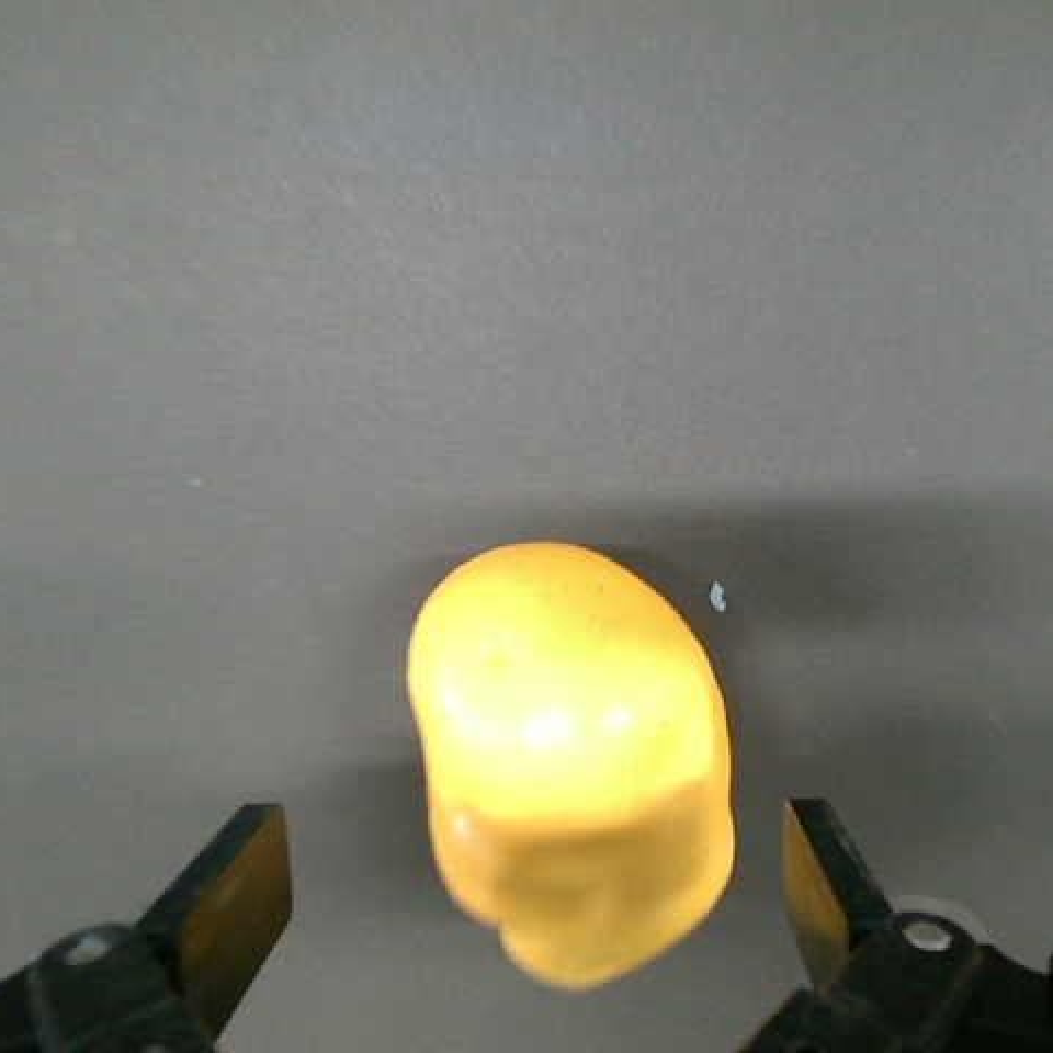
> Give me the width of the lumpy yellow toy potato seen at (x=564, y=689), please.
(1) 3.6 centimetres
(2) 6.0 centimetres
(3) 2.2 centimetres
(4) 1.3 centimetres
2
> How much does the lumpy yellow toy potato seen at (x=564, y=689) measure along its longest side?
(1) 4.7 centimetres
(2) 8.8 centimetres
2
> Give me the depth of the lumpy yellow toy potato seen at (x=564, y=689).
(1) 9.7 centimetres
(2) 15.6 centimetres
2
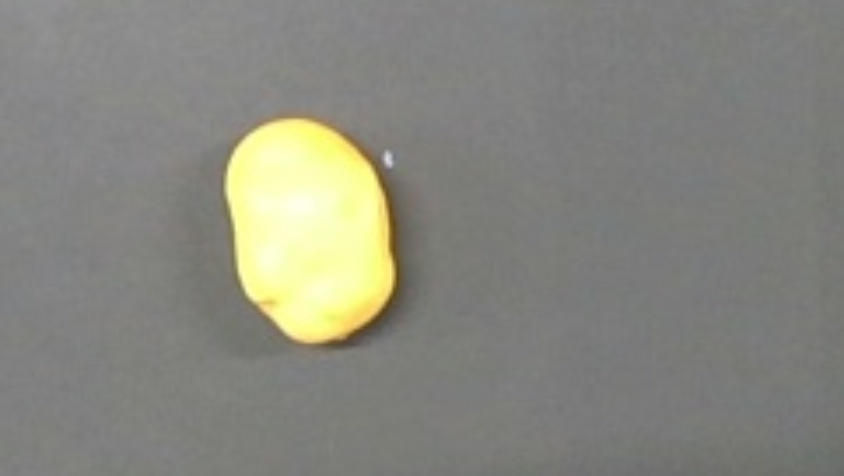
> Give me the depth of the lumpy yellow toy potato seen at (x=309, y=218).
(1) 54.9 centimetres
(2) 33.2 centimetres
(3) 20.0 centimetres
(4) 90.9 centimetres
1
